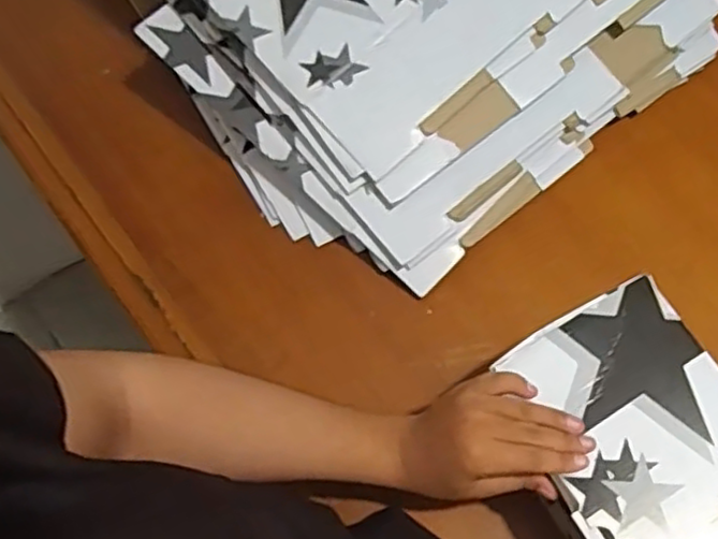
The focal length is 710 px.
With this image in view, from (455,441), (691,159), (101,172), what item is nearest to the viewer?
(455,441)

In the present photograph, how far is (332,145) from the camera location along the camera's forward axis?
0.612 m

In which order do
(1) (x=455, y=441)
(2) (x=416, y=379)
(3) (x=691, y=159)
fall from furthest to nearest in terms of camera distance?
(3) (x=691, y=159) → (2) (x=416, y=379) → (1) (x=455, y=441)

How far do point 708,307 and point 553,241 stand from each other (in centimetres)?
16.0

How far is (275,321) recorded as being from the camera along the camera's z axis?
628 millimetres

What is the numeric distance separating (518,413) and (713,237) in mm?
312

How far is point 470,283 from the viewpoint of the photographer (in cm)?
62.3

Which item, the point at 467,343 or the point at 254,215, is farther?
the point at 254,215

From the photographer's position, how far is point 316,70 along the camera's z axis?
2.005 ft

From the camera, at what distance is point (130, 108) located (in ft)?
2.425

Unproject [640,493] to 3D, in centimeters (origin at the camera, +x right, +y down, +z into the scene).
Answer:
(18.9, 15.2, 44.3)

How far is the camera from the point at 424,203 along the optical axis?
0.617 metres

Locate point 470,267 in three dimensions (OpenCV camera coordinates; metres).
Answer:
(0.102, -0.001, 0.628)

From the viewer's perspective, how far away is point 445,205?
61.9 centimetres

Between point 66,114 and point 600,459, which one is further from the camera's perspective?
point 66,114

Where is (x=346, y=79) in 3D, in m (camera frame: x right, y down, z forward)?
(-0.005, -0.154, 0.609)

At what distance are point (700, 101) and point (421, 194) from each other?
0.317 meters

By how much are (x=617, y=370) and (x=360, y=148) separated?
0.279 metres

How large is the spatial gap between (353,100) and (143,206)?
0.718 feet

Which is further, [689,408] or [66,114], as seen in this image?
[66,114]

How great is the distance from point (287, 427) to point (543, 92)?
37.8cm

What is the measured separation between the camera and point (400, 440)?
19.13 inches

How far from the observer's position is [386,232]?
0.617 meters
